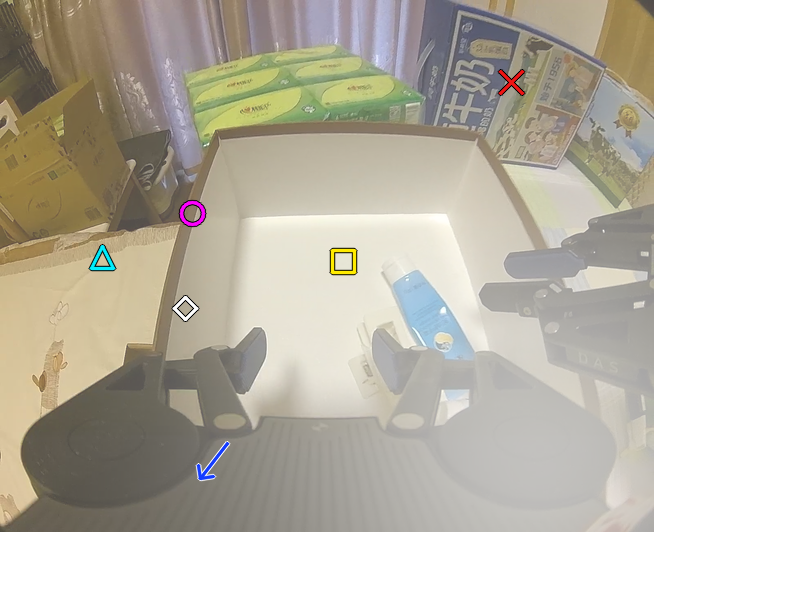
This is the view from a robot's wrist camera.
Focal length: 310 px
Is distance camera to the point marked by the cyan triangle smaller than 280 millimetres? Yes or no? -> no
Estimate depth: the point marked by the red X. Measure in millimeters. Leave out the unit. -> 284
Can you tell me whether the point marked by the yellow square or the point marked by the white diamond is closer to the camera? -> point marked by the white diamond
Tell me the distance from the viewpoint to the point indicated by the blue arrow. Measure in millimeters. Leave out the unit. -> 42
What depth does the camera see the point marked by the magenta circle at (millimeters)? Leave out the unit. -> 193
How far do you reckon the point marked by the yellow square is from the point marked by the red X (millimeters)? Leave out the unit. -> 318
